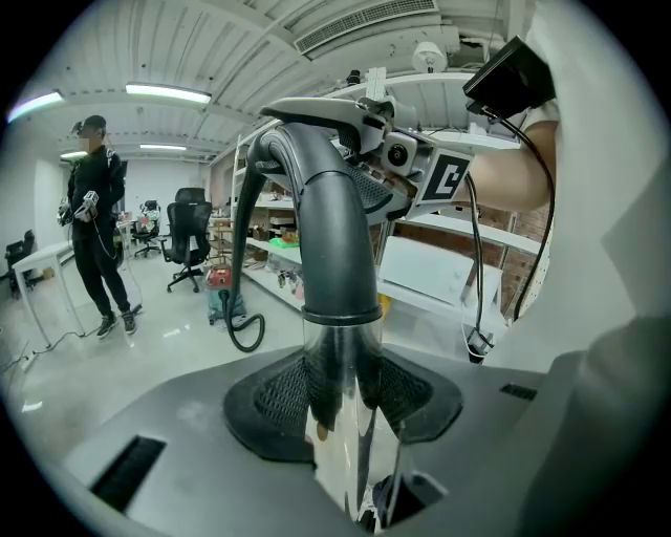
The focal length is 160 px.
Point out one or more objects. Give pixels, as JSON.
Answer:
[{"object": "chrome tube", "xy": [337, 439]}]

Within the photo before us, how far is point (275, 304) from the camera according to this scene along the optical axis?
1.553m

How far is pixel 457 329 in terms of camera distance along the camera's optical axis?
1176 mm

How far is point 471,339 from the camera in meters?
1.049

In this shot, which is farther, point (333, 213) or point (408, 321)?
point (408, 321)

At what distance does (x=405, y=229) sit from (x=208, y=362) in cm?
183.9

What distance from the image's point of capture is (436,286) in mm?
734

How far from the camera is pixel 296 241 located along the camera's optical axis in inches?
61.20

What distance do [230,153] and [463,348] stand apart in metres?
5.773

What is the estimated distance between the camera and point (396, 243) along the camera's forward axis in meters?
0.814

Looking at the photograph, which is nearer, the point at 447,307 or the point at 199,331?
the point at 447,307

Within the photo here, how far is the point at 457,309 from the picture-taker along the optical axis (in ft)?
2.240

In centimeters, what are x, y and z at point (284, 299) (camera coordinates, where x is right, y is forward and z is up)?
(-52.5, 143.6, -30.1)

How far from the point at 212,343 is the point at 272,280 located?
0.863 m

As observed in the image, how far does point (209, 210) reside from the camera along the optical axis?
4.703 ft

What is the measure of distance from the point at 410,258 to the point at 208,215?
80.74 inches

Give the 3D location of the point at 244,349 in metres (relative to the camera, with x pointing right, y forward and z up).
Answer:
(-0.676, 0.951, -0.582)

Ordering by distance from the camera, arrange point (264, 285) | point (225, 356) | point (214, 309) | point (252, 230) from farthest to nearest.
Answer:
1. point (252, 230)
2. point (264, 285)
3. point (214, 309)
4. point (225, 356)
